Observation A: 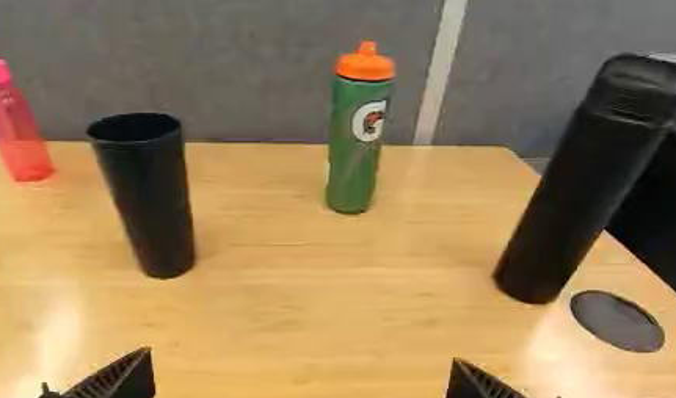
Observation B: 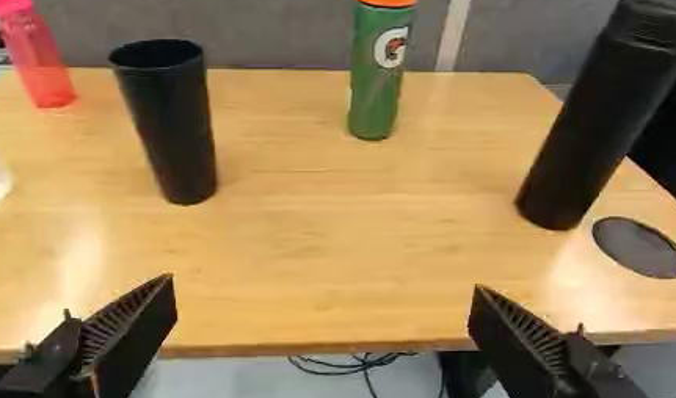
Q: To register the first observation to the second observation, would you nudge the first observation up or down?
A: up
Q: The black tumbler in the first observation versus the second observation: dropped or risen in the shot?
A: dropped
